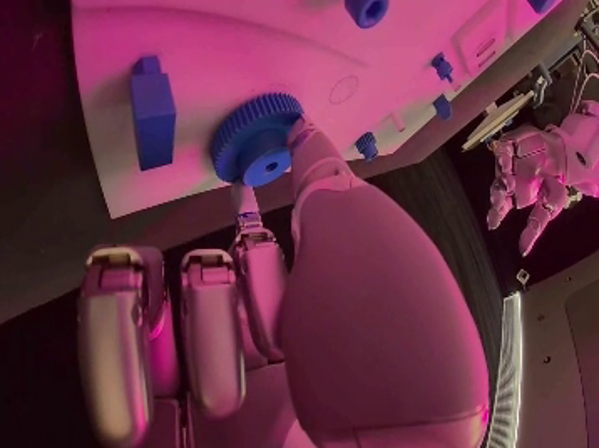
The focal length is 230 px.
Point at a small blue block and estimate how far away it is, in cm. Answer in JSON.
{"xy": [149, 89], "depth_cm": 5.4}
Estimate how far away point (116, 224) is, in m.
0.137
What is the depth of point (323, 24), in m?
0.087
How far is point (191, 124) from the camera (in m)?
0.100
